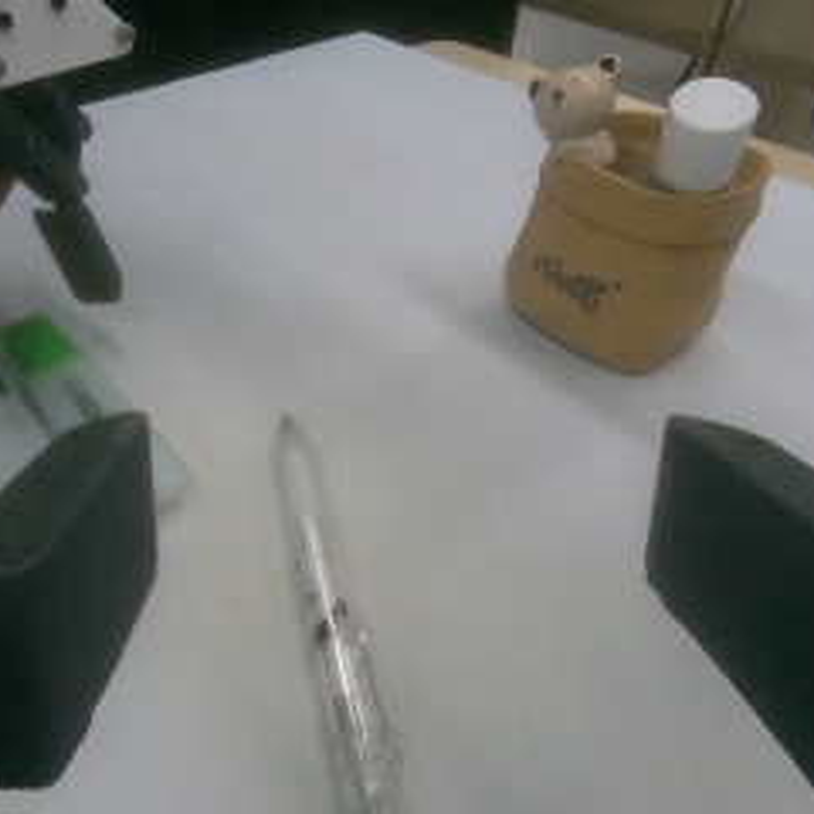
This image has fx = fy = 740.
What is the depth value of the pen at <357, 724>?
About 181 mm

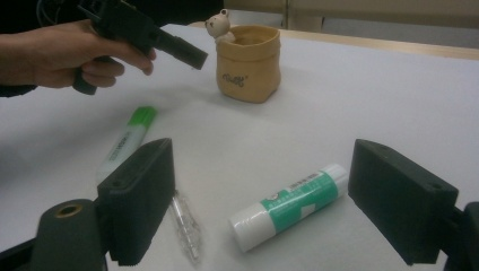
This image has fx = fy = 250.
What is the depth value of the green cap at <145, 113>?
About 305 mm

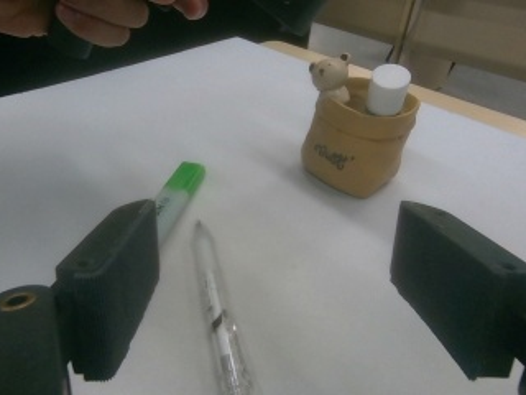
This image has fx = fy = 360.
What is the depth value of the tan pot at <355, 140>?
About 273 mm

